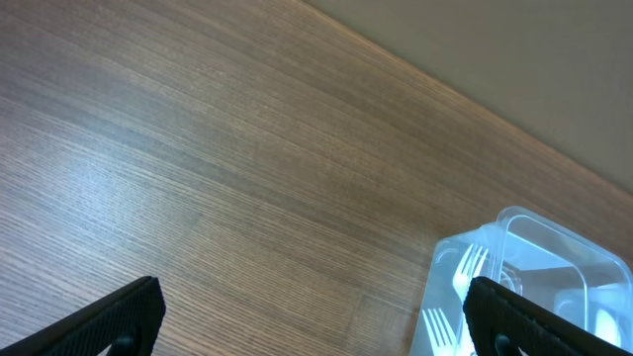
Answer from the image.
where's the white plastic fork near x=440, y=332 from the tool tip, lateral vertical and depth
In cm, please. Use signs: + is right and up and forward.
(+12.0, -19.7, +14.1)
